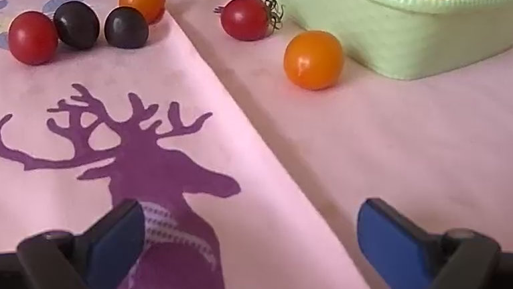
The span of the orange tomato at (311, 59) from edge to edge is 3.0 cm.
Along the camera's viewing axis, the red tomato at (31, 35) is 25.0 cm out.
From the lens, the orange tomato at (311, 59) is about 24.3 cm away.
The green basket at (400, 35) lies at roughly 24.6 cm from the camera.
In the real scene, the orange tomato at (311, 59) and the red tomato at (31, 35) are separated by 14.9 cm, point to point.
